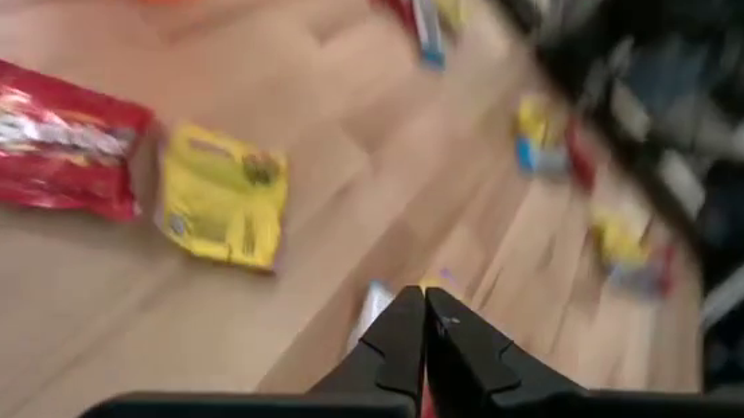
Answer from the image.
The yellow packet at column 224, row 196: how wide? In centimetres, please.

I'd put it at 6.7 cm.

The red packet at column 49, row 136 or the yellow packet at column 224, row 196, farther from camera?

I think the yellow packet.

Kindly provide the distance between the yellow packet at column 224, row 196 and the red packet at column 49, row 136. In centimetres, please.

Around 8.2 cm.

